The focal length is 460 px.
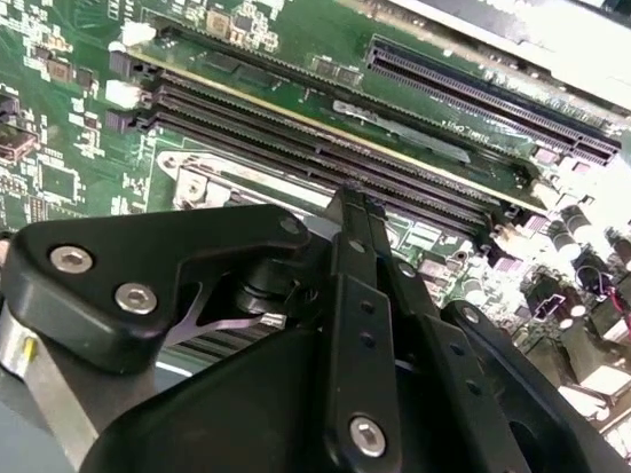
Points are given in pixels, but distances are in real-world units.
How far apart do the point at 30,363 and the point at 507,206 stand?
0.148 m

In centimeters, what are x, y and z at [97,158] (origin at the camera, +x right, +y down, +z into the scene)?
(-8.8, -3.2, 18.5)

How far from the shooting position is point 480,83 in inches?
5.74

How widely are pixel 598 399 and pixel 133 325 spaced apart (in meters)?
0.199

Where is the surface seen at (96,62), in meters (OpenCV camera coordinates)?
(-0.078, -0.062, 0.163)

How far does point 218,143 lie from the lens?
17.0cm

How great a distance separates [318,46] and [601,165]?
0.104m

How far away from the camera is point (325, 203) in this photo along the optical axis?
182 millimetres

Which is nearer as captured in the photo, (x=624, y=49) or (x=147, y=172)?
(x=624, y=49)

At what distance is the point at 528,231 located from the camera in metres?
0.165

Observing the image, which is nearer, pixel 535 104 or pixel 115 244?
pixel 115 244

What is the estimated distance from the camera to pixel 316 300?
10.2cm

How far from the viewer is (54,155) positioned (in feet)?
0.612

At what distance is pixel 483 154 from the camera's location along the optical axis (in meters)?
0.159

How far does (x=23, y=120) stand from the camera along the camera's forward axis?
17.9cm

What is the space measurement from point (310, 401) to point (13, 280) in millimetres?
49

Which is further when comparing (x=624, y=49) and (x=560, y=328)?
(x=560, y=328)

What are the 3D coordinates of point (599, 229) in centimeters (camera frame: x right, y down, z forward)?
(11.2, -0.3, 17.7)

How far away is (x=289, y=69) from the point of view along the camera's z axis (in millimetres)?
153

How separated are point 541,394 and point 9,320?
102mm

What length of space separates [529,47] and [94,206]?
18.1 centimetres

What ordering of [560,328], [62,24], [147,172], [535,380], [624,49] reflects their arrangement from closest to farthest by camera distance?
[624,49] → [535,380] → [62,24] → [147,172] → [560,328]

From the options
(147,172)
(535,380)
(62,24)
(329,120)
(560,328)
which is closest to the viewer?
(535,380)
